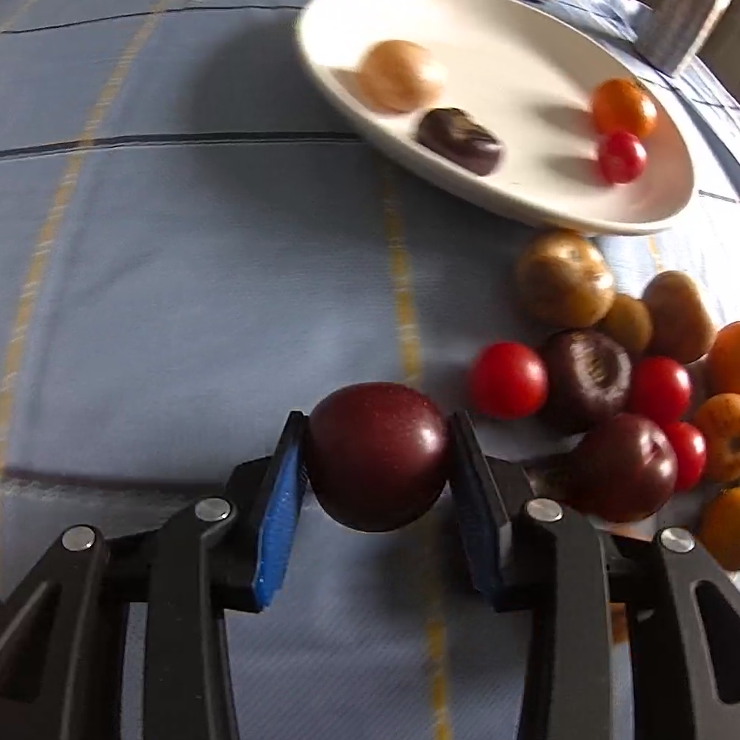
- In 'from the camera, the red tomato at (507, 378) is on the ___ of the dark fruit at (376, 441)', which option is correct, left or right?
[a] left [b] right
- [b] right
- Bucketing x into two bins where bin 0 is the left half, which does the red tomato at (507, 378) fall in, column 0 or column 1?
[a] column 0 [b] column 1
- [b] column 1
